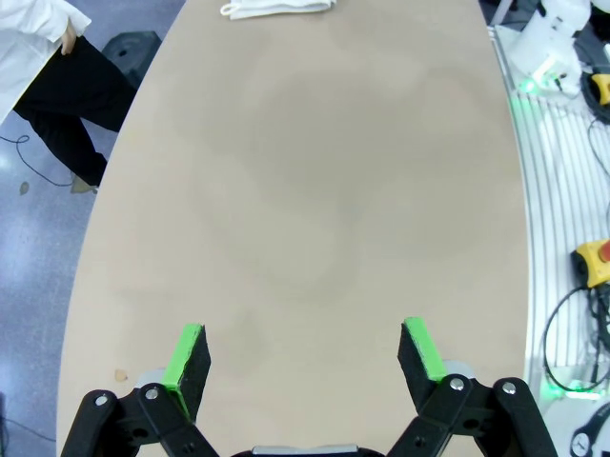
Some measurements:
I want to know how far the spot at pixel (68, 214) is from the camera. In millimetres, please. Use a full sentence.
The estimated depth of the spot at pixel (68, 214) from the camera is 1402 mm.

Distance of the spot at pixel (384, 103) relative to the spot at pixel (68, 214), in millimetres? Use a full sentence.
Taking depth into account, the spot at pixel (68, 214) and the spot at pixel (384, 103) are 1570 mm apart.

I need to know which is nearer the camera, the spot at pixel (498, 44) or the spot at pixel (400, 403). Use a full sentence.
Checking the spot at pixel (498, 44) against the spot at pixel (400, 403), the one with less depth is the spot at pixel (400, 403).

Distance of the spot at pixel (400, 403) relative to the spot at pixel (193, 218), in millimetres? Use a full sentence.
Going straight from the spot at pixel (193, 218) to the spot at pixel (400, 403) covers 332 mm.

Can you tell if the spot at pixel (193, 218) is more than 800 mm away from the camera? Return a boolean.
False

